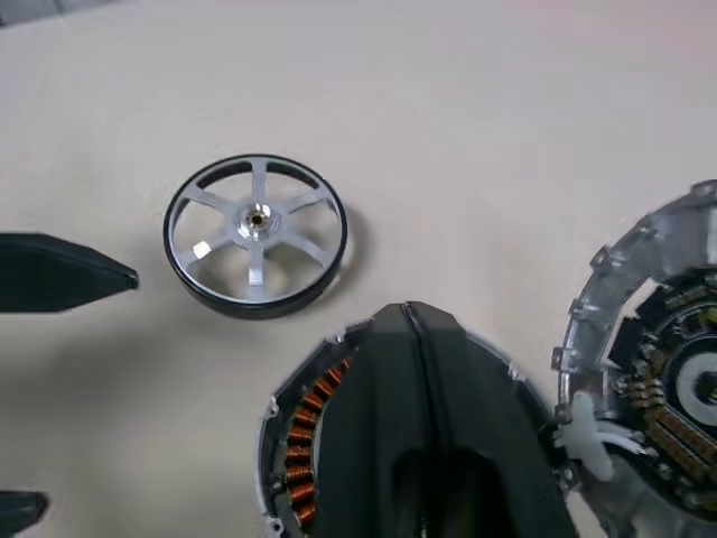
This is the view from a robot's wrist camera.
By my estimate, the spot at 691,494 is 9.7 centimetres from the camera.
Measured from the camera, the farther of the motor housing at 301,438 and the spot at 683,487 is the motor housing at 301,438.
The spot at 580,378 is at a depth of 13.2 centimetres.
Between the spot at 592,386 and the spot at 709,206, the object deeper in the scene is the spot at 592,386.
The distance between the lens and the spot at 22,290 is 13.8 centimetres.
The camera sees the spot at 701,327 at a depth of 10.4 centimetres.
